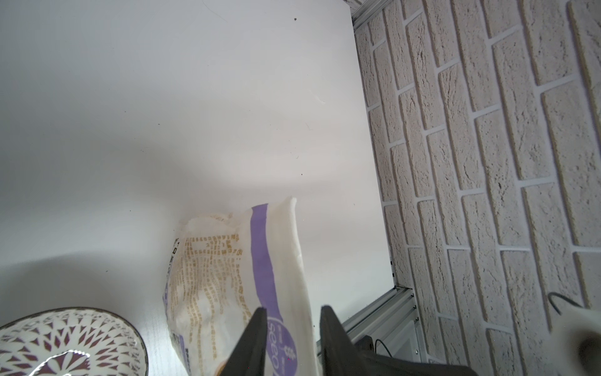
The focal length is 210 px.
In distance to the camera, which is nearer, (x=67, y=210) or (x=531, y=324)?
(x=67, y=210)

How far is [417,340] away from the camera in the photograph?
548mm

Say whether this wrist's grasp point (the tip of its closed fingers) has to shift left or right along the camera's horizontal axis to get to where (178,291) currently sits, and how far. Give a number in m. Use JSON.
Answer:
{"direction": "left", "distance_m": 0.108}

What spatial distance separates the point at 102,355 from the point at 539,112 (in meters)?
0.67

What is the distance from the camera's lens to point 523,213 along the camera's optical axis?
1.279ft

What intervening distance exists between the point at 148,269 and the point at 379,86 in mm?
638

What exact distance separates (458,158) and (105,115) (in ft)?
1.99

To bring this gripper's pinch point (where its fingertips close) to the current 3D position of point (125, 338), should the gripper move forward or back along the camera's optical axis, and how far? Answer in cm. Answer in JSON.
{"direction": "forward", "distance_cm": 8.2}

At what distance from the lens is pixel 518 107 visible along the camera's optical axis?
1.261ft

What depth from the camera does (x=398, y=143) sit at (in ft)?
1.83

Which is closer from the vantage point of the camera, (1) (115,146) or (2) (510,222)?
(1) (115,146)

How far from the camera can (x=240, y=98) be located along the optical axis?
32.6 centimetres

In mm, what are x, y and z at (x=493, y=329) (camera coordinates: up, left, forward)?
(-267, -408, 435)

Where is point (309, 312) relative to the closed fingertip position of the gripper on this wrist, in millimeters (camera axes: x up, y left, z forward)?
(-5, -6, 8)

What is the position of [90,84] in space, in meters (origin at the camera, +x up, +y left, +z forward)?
(0.104, 0.214, 0.218)

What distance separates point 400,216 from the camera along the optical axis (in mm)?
568

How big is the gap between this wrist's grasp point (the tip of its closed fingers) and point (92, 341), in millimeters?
196

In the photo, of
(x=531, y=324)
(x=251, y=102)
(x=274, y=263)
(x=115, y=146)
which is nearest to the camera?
(x=274, y=263)

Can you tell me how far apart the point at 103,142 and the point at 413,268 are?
650 millimetres

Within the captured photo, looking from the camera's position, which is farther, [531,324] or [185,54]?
[531,324]

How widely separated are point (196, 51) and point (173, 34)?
0.03 metres

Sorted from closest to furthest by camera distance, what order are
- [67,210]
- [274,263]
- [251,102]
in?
[274,263], [67,210], [251,102]

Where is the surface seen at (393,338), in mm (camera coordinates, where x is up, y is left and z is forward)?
(-310, -220, 475)

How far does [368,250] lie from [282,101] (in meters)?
0.35

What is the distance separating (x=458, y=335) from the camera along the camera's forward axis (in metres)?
0.48

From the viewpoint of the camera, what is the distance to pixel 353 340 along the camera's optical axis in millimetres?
390

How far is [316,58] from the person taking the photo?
0.45 metres
